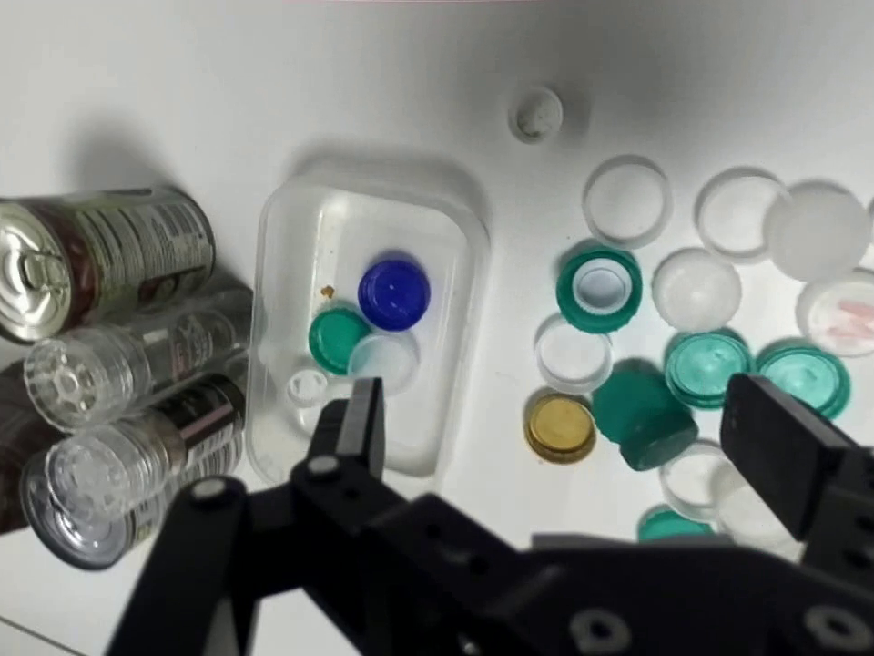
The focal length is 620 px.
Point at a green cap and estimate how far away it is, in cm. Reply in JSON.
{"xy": [338, 339], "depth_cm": 36.5}
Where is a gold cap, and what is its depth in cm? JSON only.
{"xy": [561, 426], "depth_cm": 34.3}
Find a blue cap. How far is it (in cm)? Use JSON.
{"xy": [394, 292], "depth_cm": 34.8}
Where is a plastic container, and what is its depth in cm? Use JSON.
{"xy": [271, 245], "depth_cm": 37.5}
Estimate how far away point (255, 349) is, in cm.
38.4
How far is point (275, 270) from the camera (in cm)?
37.8
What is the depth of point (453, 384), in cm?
36.0
